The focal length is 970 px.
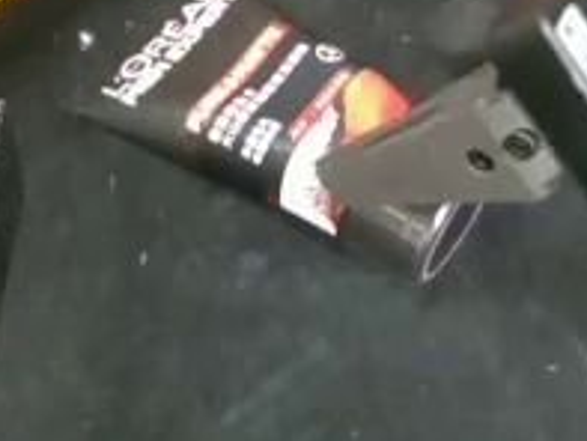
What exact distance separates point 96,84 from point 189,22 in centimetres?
3.7

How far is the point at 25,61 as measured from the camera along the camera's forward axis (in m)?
0.32

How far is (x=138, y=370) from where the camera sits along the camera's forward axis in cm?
29.0

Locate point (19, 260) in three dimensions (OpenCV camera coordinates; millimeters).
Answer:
(-84, 12, 296)

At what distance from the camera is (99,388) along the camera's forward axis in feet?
0.94

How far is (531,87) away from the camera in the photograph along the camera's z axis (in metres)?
0.20

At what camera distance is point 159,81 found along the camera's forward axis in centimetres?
30.7

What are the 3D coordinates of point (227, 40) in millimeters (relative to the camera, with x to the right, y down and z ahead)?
(-21, -59, 309)

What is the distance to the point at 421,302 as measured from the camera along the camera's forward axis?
30.8 centimetres

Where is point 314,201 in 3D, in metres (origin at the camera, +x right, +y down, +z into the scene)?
(0.006, -0.006, 0.286)

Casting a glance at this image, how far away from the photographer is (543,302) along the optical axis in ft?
1.03

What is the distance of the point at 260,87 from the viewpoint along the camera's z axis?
29.5 cm

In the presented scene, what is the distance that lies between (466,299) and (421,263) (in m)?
0.03

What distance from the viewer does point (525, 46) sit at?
0.628ft
